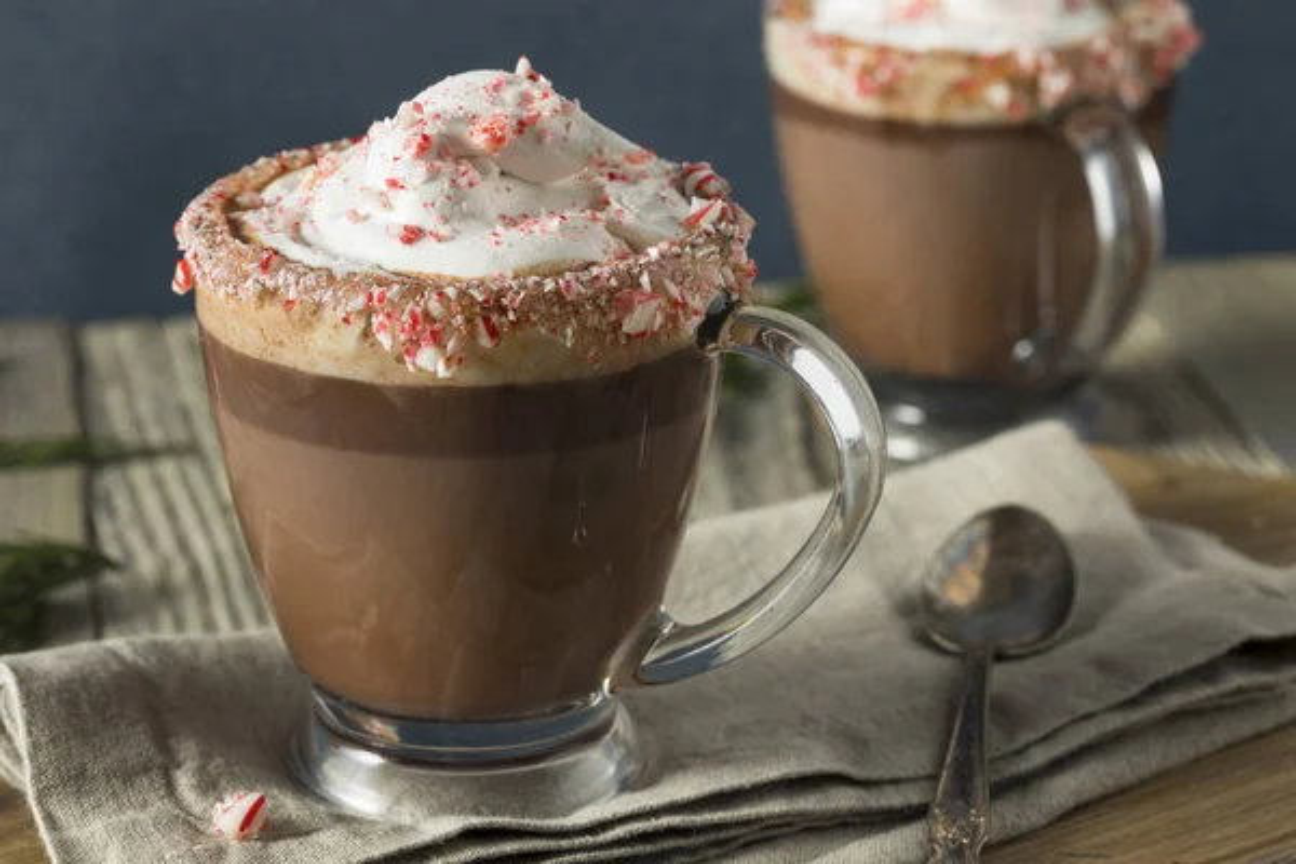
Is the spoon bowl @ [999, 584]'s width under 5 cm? Yep.
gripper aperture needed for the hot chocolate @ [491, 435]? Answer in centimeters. 10.5
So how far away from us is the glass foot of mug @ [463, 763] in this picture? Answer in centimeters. 53.2
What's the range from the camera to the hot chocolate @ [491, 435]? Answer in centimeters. 49.6
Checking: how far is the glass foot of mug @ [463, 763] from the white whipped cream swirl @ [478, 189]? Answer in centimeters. 9.8
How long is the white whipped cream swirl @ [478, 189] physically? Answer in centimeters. 6.9
